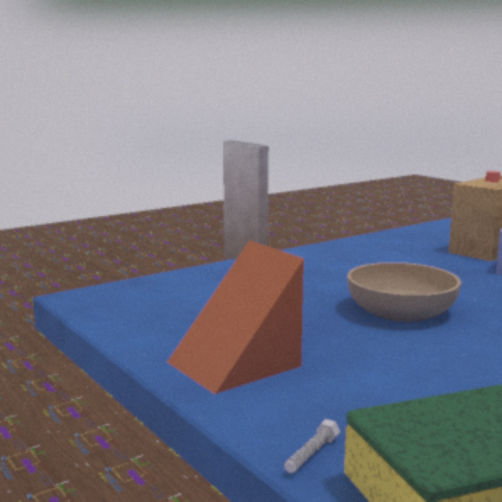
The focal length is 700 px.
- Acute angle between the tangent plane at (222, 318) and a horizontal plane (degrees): 47
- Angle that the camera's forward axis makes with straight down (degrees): 75
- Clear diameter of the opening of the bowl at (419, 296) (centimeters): 7.9
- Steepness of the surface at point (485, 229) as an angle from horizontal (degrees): 90
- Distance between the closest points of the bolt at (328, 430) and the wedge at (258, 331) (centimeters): 6.9
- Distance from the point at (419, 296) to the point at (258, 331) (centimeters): 14.1
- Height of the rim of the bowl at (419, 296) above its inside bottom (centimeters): 2.0
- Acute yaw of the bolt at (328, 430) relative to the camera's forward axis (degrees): 33
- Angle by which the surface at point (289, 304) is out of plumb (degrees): 0
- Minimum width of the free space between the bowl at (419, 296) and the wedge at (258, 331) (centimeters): 8.8
